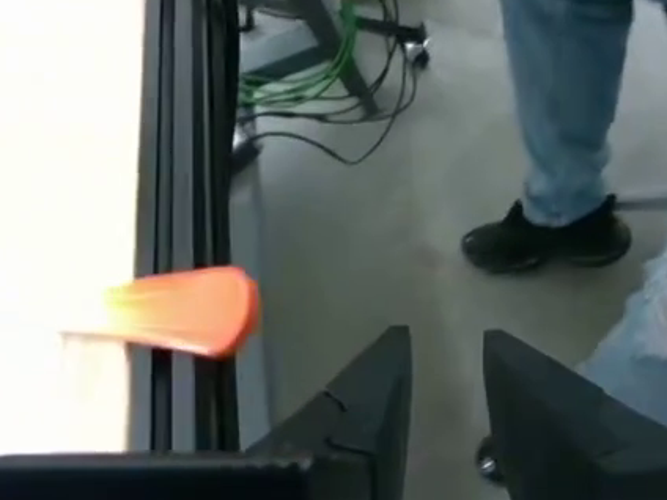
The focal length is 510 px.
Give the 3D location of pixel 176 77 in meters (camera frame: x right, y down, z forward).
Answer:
(-0.052, -0.058, 0.182)

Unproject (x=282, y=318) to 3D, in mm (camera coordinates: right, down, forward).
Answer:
(-87, 121, 920)

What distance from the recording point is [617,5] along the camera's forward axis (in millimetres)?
481

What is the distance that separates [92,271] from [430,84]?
0.927m

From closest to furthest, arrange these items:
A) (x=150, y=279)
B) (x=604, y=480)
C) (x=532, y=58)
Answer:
(x=604, y=480) → (x=150, y=279) → (x=532, y=58)

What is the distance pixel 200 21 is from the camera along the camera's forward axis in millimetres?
195

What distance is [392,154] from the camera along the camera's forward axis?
0.964 metres

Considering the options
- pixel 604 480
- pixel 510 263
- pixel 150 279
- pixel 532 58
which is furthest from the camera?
pixel 510 263

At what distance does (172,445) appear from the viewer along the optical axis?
5.22 inches

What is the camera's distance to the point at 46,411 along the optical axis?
15.2cm

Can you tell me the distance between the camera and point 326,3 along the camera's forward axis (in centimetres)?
86.2

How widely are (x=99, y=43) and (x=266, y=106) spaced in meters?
0.844

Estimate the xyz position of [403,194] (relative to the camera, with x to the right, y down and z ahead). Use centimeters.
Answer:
(13.0, -10.2, 92.6)

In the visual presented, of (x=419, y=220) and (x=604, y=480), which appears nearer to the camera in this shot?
(x=604, y=480)

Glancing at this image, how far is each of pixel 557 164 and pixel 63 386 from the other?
2.069 feet

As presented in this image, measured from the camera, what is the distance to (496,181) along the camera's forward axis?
86.7 cm

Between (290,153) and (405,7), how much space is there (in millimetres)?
403

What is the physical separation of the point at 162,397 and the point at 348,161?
88.3 centimetres

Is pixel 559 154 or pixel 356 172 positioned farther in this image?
pixel 356 172

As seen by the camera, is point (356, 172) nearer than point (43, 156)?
No

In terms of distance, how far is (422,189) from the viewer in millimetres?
916

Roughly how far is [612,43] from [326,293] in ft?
1.917

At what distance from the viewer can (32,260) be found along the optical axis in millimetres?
177
